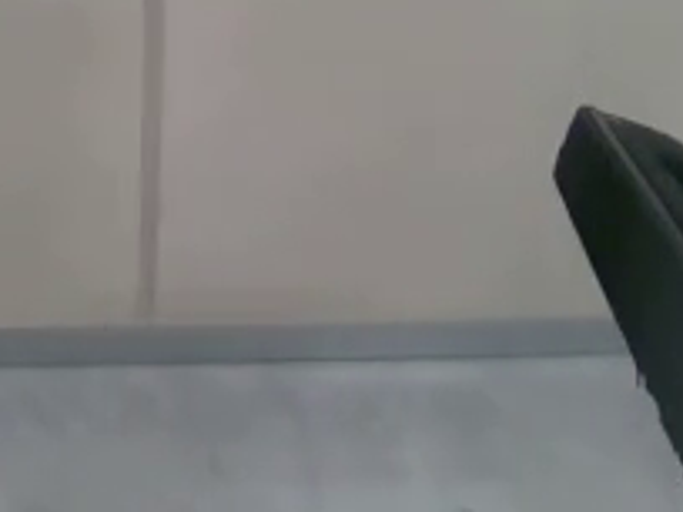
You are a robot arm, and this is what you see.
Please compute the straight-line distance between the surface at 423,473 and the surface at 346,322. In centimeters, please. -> ~15.5 cm
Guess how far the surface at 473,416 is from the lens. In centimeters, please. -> ~92.6 cm
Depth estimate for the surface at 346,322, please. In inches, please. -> ~31.4 in
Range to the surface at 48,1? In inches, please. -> ~21.8 in
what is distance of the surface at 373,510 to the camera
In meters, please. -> ~0.850 m
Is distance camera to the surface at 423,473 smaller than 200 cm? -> yes
